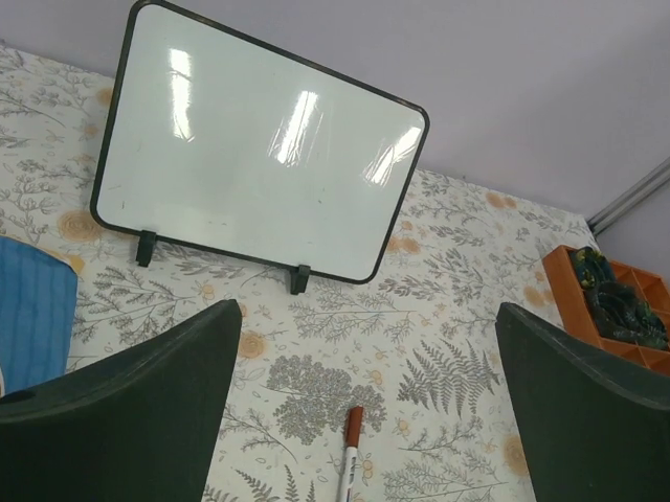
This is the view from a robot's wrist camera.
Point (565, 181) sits 32 in from the camera.
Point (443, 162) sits 30 in from the camera.
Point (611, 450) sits 3 in from the camera.
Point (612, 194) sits 34 in from the camera.
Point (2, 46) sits 22 in from the camera.
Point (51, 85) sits 22 in from the camera.
